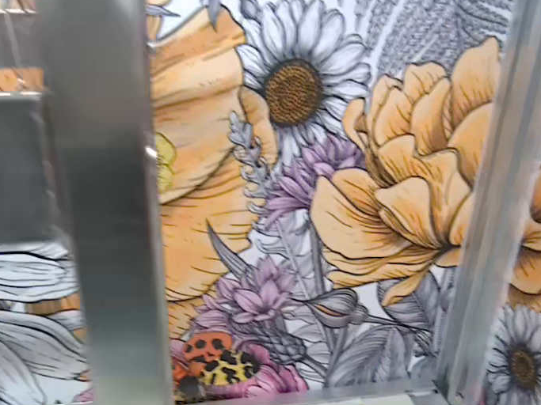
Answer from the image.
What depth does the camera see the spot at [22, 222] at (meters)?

0.112 m

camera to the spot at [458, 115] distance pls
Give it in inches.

21.0 in

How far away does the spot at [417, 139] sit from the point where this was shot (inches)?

20.9 in

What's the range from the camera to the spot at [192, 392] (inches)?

22.4 in

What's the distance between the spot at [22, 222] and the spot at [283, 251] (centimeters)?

43.3 cm

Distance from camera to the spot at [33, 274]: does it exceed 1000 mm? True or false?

false

